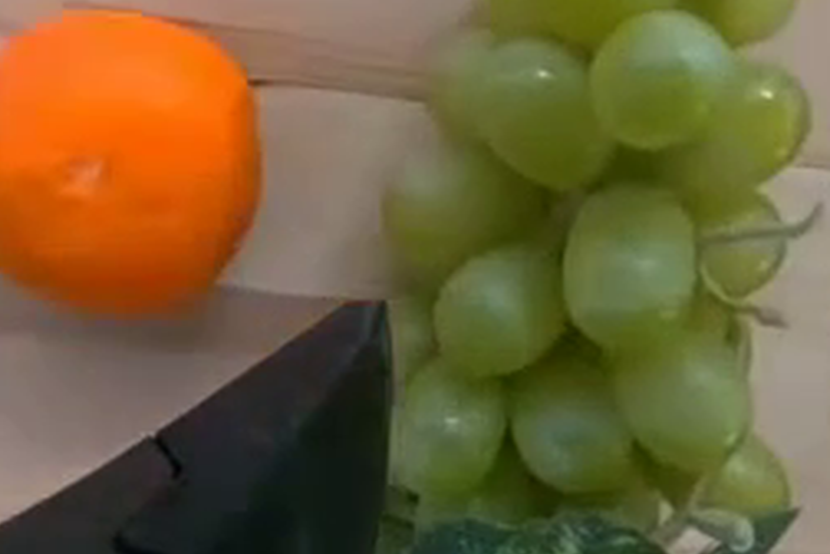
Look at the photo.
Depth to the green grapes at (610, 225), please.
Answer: 0.149 m
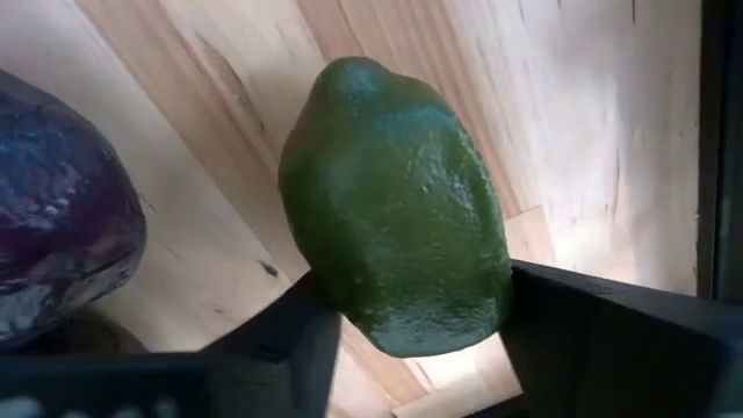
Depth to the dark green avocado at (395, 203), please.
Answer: 0.072 m
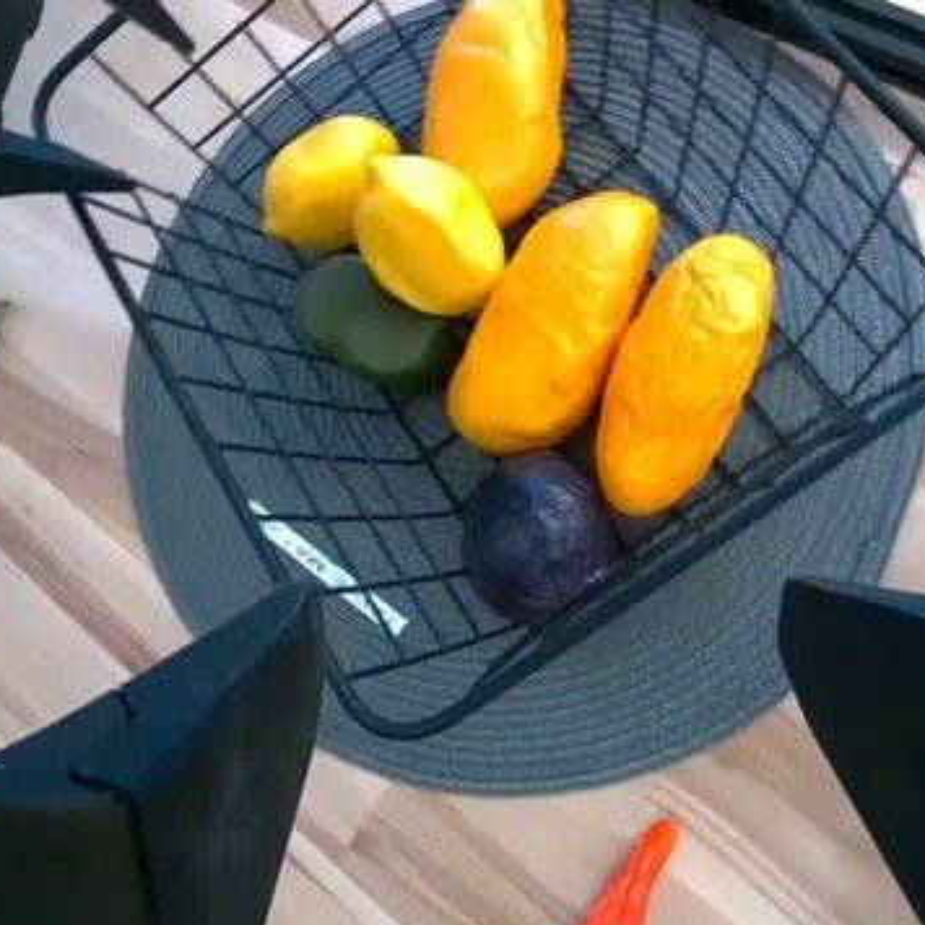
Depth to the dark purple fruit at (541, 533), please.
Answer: 0.311 m
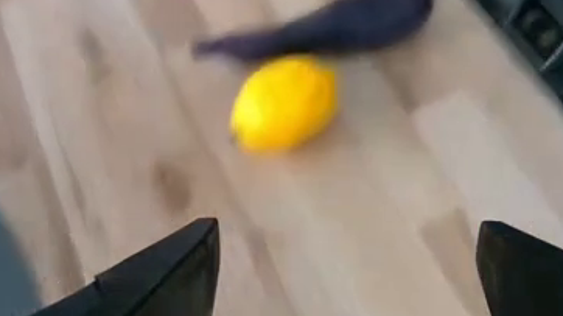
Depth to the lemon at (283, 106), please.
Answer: 0.286 m
